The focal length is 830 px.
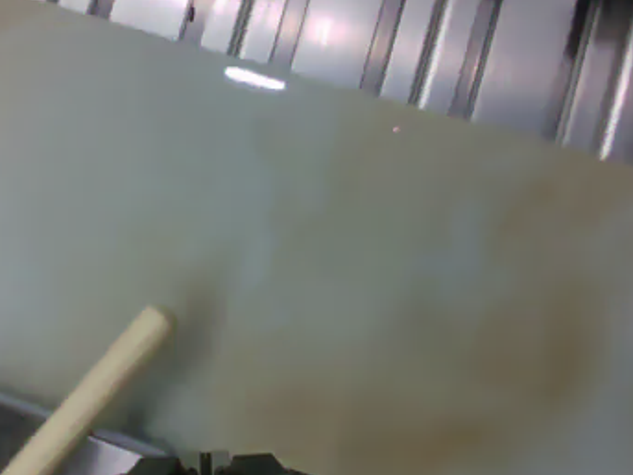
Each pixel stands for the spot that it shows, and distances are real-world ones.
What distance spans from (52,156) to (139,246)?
0.157 ft

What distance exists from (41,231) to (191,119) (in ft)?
0.233

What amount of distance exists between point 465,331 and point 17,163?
0.181 m

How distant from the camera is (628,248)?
32.8 cm

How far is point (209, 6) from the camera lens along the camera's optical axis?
0.317 metres

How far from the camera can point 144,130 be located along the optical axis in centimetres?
31.1

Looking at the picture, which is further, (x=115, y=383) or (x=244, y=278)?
(x=244, y=278)

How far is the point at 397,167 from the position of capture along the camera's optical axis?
32.0cm

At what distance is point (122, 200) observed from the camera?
12.20 inches

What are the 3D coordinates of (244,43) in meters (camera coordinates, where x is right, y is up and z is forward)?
(-0.027, 0.074, 0.317)

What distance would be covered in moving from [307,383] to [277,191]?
7.3 cm

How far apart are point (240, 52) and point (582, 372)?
17.5 cm

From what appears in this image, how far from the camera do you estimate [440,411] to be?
320mm

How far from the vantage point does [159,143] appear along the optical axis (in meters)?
0.312

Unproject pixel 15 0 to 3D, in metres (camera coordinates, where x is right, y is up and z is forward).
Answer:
(-0.115, 0.090, 0.309)

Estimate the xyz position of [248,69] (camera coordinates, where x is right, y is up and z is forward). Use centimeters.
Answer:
(-2.6, 6.4, 31.6)

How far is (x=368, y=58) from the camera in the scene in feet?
1.052

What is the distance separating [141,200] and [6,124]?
5.9 cm

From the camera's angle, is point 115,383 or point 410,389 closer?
point 115,383

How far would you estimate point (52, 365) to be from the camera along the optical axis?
0.306m
